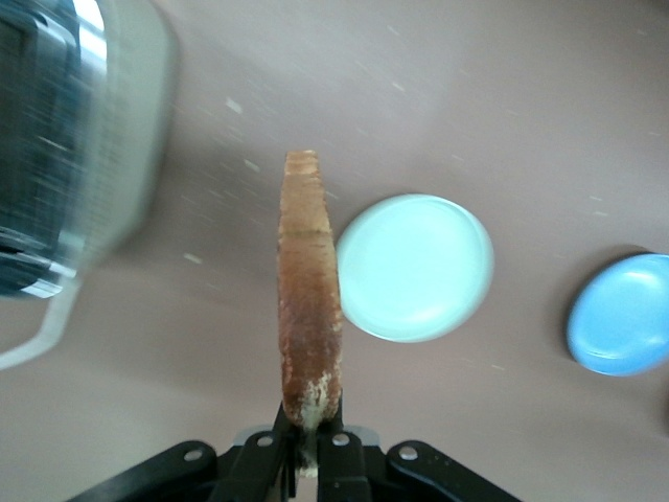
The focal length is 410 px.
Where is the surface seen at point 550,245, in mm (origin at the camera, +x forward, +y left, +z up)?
(540, -285, 14)

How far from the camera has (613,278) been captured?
55.6 centimetres

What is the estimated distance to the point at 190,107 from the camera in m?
0.430

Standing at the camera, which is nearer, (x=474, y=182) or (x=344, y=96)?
(x=344, y=96)

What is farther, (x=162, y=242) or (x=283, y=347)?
(x=162, y=242)

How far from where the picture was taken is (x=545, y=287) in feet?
1.846

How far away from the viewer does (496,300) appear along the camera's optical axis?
0.562m

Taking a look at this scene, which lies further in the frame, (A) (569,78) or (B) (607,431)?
(B) (607,431)

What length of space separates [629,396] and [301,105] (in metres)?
0.683

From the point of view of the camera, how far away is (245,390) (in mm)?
569

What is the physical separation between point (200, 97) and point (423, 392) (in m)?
0.496

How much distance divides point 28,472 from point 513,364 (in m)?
0.722

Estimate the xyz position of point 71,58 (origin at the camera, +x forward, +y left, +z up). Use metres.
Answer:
(0.254, 0.168, 0.125)

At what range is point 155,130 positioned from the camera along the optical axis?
416 millimetres

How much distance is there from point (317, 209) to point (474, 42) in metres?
0.406

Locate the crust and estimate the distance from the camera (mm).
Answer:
[308, 324], 114 mm

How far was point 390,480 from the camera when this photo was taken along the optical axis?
107 mm

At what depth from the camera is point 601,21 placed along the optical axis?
44.7 centimetres
